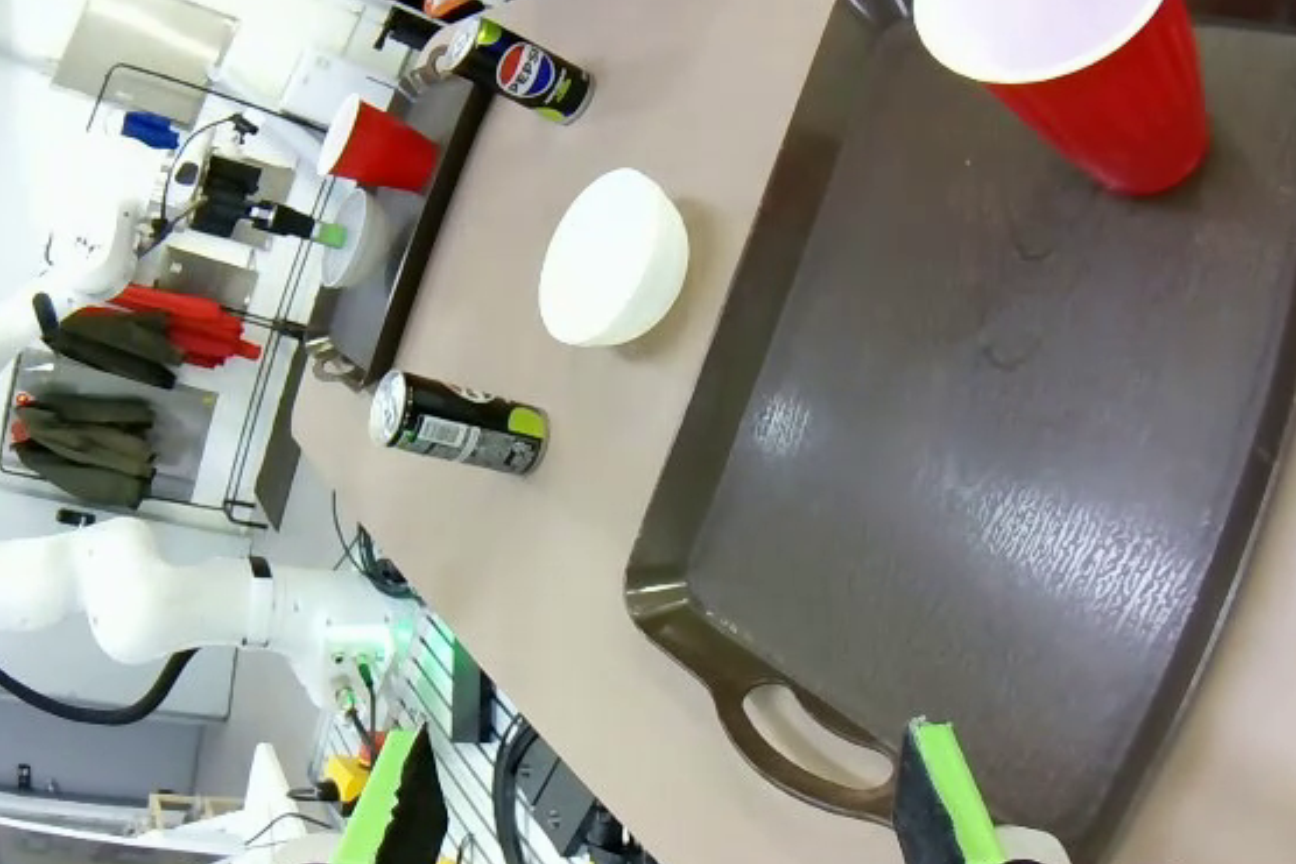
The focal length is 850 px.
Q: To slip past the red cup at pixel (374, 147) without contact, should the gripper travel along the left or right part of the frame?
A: right
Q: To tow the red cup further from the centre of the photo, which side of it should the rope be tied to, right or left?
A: left
